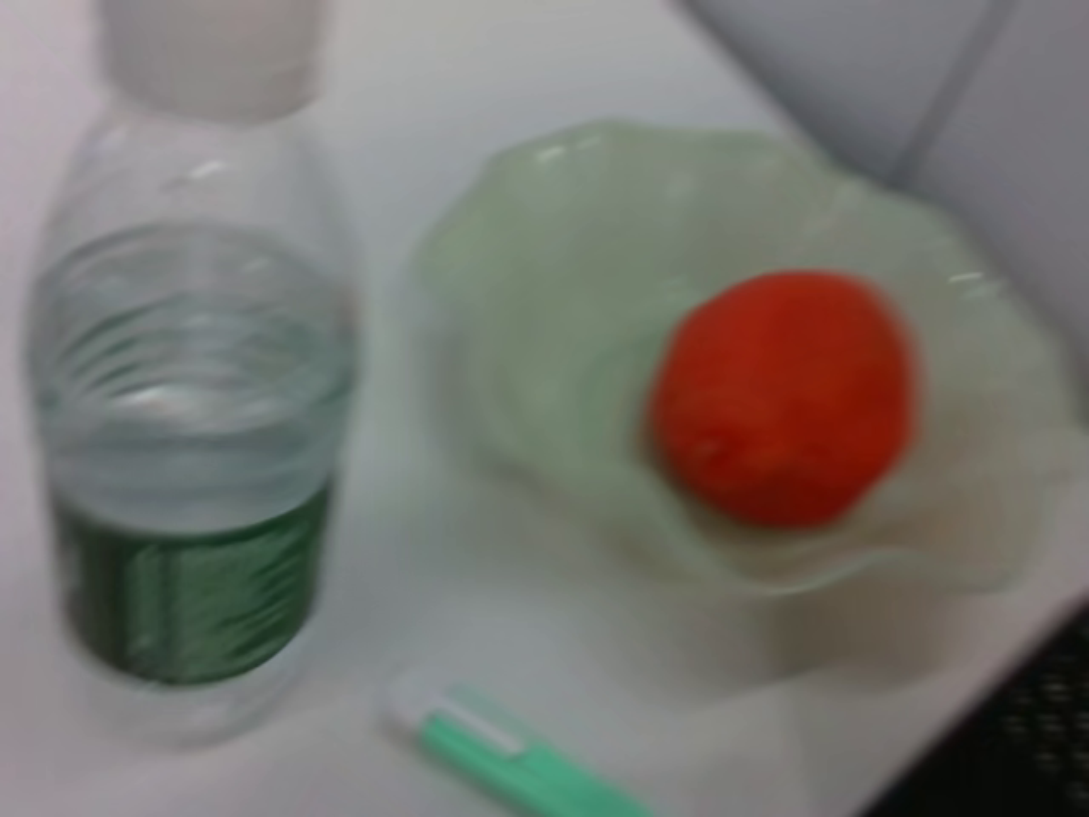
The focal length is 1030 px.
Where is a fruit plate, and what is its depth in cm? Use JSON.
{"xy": [596, 230], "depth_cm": 39.7}
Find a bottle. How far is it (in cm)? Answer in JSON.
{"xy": [191, 336], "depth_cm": 17.5}
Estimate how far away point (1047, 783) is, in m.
0.239
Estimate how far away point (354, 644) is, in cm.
28.0
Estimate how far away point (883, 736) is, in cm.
30.0
